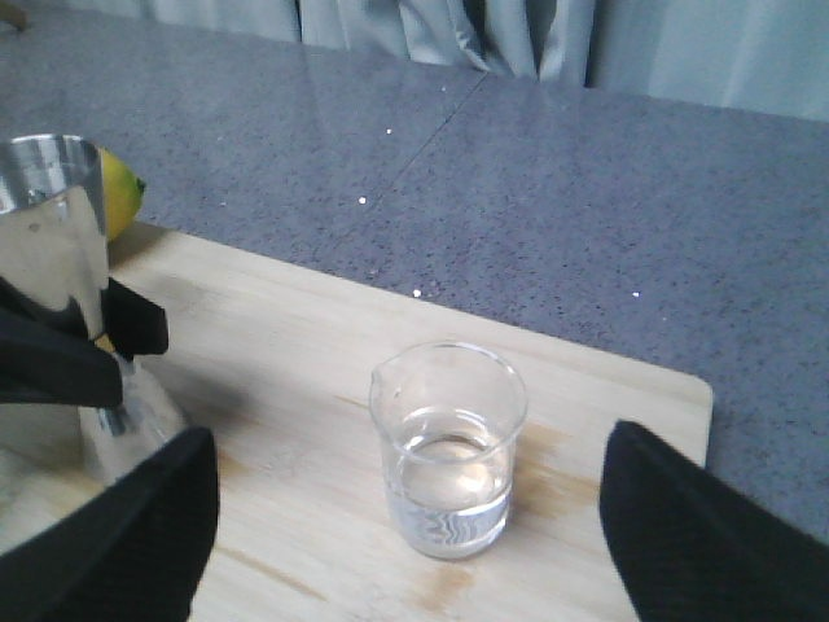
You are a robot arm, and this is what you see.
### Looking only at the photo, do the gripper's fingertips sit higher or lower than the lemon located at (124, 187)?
Lower.

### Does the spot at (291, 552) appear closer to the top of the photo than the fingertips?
No.

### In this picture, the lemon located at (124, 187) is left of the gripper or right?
Left.

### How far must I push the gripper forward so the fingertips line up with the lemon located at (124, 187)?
Around 241 mm.

